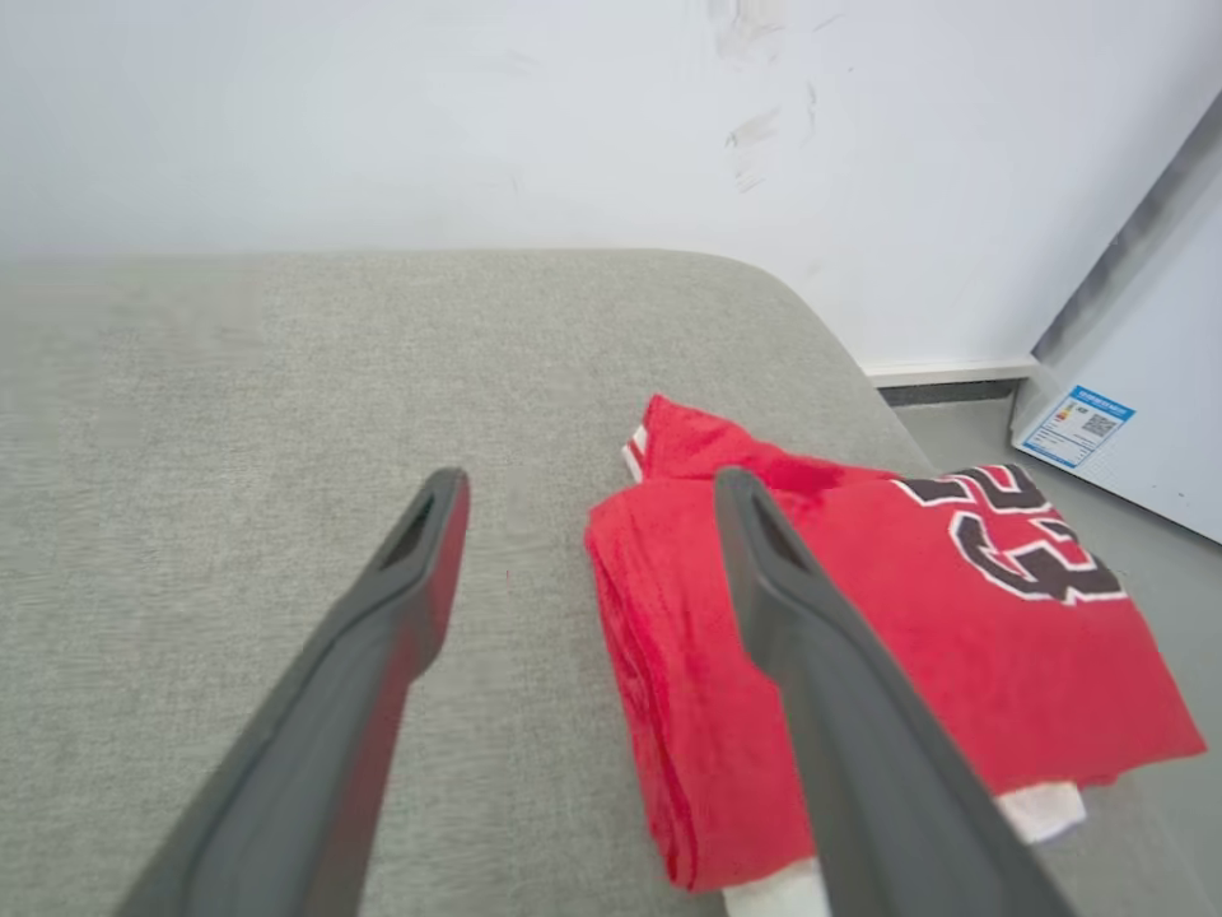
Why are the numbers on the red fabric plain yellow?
They aren't yellow; the numbers on the red fabric are black with white outlines.
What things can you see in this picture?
There is a red piece of fabric with black numbers, a grey textured surface, a scuffed white wall, a blue-and-white label and two dark gripper fingers.
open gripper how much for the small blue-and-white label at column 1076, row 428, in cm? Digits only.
10.5
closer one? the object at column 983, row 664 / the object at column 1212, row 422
object at column 983, row 664
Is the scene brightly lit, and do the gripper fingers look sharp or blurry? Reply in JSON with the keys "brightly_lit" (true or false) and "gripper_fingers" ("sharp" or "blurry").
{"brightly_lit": true, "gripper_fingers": "blurry"}
